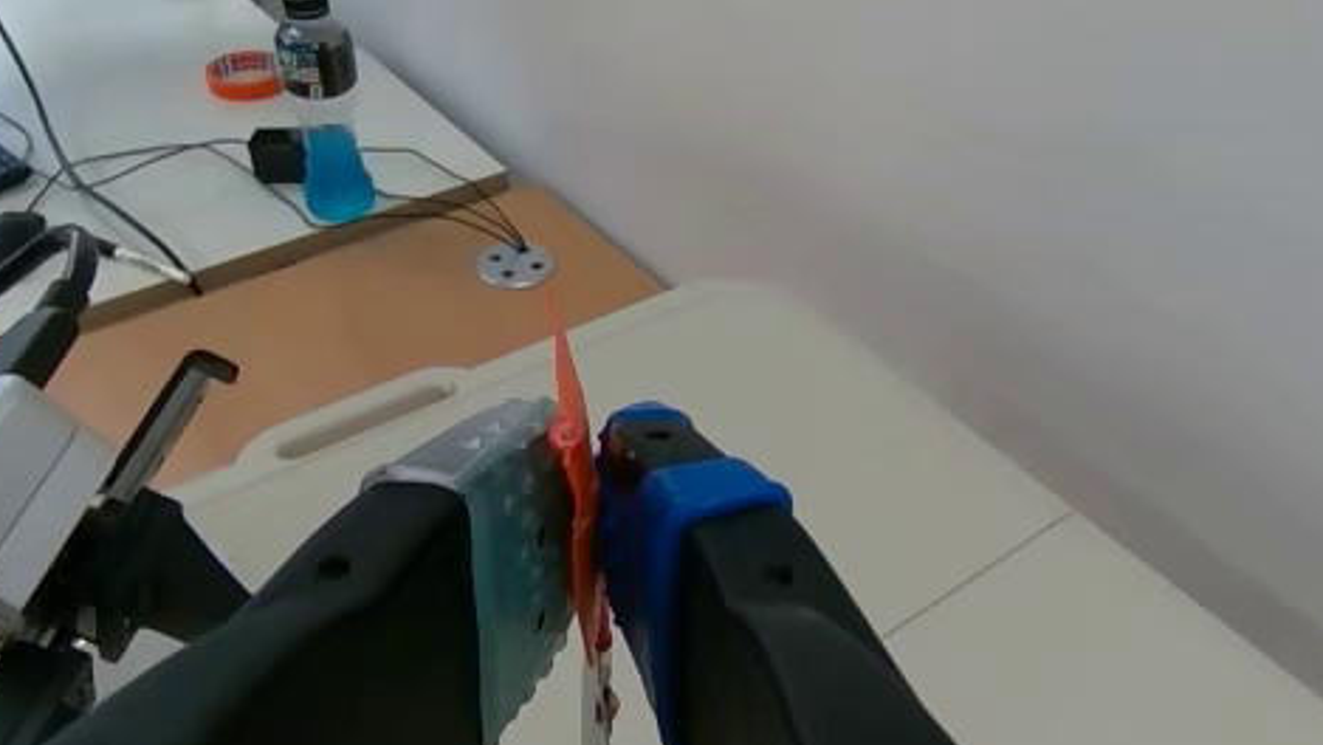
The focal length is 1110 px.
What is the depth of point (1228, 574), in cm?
68.9
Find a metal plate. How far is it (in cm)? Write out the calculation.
Pixel: (506, 269)
Edges: (478, 266), (554, 266)
Apparent span = 554 - 478 = 76 px
Real span ~ 7.4 cm
Depth = focal length * real span / apparent span = 1110 * 7.4 / 76 = 108.1 cm
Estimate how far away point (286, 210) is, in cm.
109.6
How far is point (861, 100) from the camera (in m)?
0.775
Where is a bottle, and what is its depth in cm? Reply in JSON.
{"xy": [320, 71], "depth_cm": 99.4}
